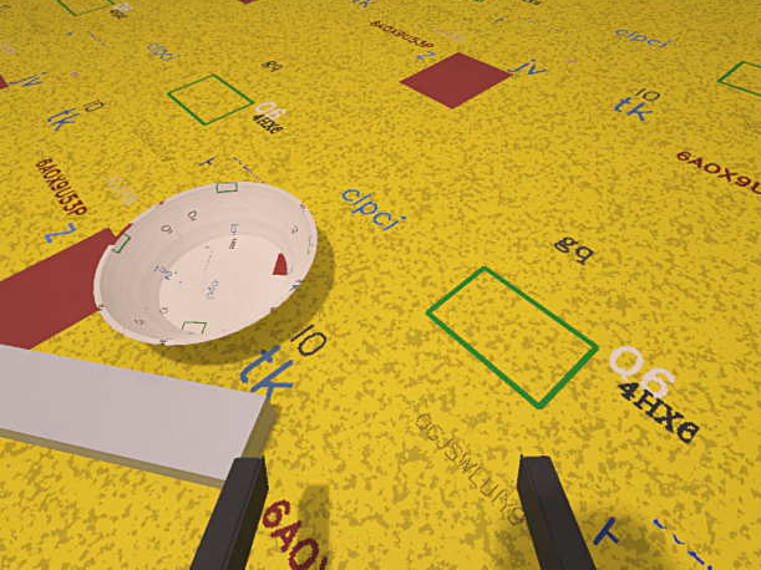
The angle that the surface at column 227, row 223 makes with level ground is 51 degrees.
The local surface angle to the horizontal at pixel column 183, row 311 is 0 degrees.
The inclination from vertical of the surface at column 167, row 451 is 90 degrees.
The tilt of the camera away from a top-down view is 39 degrees.
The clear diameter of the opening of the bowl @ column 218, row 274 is 8.4 cm.
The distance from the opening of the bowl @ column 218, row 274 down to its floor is 1.9 cm.
